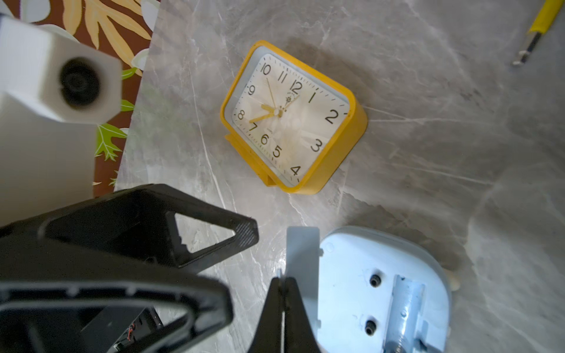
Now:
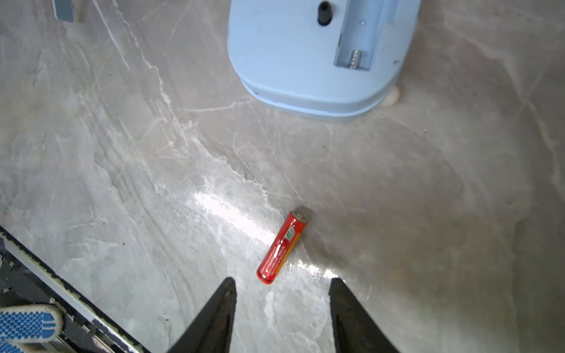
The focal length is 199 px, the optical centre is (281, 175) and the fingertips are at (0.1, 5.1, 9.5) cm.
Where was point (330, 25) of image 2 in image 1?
[374, 335]
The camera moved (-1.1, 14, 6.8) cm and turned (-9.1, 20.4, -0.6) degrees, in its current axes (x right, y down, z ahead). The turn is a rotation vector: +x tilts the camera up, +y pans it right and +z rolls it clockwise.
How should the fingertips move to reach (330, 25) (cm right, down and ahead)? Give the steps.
Same point in image 1: (374, 335)
Lens distortion: small, but non-square pixels can throw off triangulation
Depth by eye ≈ 9.1 cm
Right of the camera ≈ 2.3 cm
Down from the camera ≈ -6.4 cm
From the fingertips = (right, down, depth) − fingertips = (2.3, -6.4, 9.1) − (0.1, 5.1, 9.5) = (2.2, -11.5, -0.4) cm
Between the fingers? no
